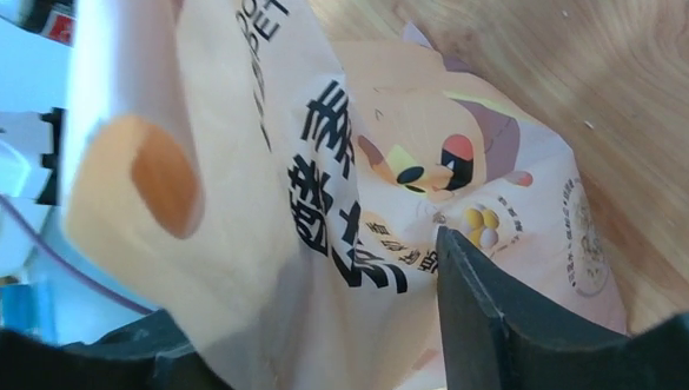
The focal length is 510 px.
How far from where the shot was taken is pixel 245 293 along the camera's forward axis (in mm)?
79

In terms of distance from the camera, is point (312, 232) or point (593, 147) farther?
point (593, 147)

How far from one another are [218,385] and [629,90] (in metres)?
0.262

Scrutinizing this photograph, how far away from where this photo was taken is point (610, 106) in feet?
0.864

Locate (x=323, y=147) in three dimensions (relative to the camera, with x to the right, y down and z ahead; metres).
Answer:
(-0.005, -0.011, 0.120)

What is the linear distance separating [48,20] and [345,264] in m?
0.453

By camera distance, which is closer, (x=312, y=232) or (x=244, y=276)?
(x=244, y=276)

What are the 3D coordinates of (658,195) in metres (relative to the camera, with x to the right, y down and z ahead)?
(0.156, 0.000, 0.242)

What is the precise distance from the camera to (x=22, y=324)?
86.0 cm

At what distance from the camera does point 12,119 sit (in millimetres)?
438

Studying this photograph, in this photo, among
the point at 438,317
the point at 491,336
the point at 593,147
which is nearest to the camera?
the point at 491,336

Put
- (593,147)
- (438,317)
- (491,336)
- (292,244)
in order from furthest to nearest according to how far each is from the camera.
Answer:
(593,147)
(438,317)
(292,244)
(491,336)

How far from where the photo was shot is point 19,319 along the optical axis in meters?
0.865

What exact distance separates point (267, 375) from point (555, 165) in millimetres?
166

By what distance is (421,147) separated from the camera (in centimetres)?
20.5

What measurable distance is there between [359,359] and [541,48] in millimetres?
247

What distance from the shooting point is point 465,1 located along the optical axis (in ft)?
1.115

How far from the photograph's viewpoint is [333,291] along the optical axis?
0.364ft

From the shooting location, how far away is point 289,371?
101mm

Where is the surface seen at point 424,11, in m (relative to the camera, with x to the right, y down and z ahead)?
(0.059, -0.135, 0.366)

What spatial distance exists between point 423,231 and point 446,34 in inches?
9.13

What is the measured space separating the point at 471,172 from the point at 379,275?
0.103m

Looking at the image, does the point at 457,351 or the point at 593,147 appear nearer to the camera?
the point at 457,351
